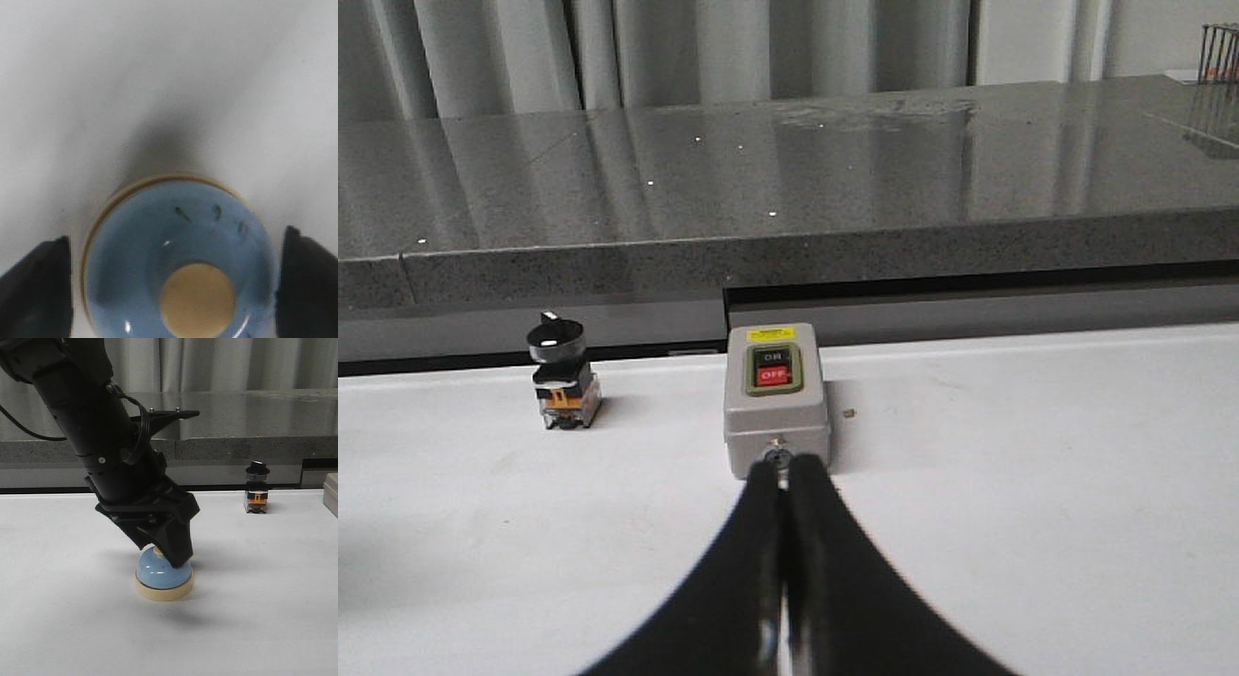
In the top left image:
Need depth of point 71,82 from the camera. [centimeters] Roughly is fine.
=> I'd estimate 15 cm.
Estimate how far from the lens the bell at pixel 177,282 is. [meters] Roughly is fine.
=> The camera is 0.12 m from the bell at pixel 177,282.
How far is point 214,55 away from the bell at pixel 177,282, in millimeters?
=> My estimate is 80 mm.
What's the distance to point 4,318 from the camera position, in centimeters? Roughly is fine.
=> It's roughly 8 cm from the lens.
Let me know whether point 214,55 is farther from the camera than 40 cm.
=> Nope
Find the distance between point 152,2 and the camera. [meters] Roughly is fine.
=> It's 0.15 m away.
